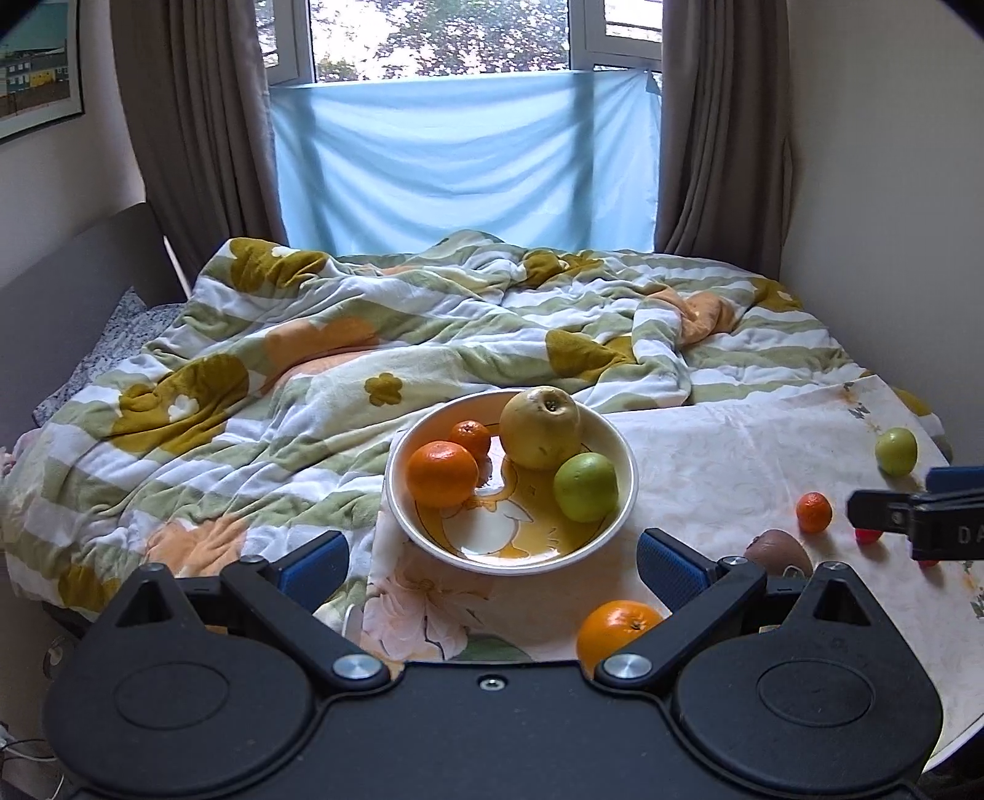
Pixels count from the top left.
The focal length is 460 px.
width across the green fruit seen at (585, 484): 0.047 m.
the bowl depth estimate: 0.346 m.
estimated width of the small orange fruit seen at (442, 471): 0.056 m.
